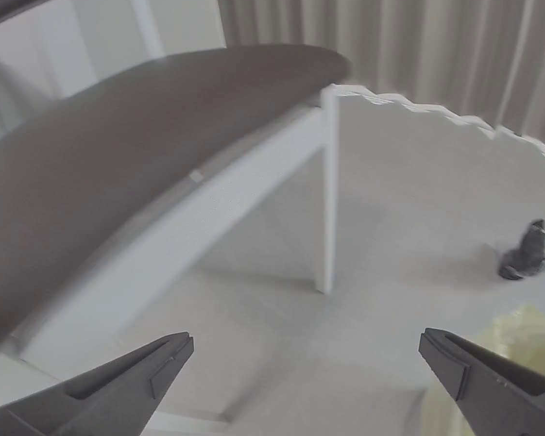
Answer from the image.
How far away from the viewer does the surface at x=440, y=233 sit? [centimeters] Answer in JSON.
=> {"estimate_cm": 58.5}
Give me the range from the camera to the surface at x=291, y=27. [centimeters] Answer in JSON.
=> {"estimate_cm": 131.6}
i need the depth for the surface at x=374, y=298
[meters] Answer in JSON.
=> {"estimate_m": 0.502}
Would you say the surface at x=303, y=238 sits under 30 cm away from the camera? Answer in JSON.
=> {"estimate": false}
